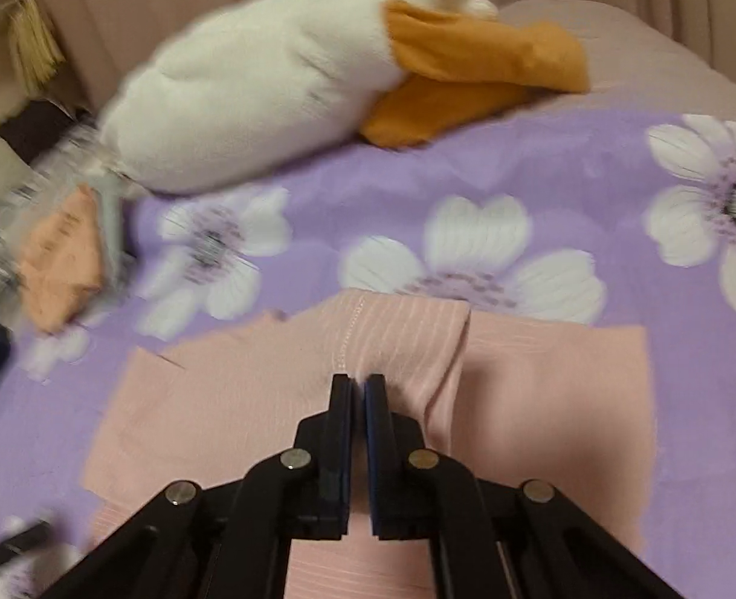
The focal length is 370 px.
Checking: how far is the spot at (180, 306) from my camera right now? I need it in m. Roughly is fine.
0.39 m

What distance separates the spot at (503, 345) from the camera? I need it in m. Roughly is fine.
0.24 m

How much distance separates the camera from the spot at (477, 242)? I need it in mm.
300 mm

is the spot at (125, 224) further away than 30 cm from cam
yes

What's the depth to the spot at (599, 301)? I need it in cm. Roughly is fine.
24 cm

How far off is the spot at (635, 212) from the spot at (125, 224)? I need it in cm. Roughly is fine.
65 cm

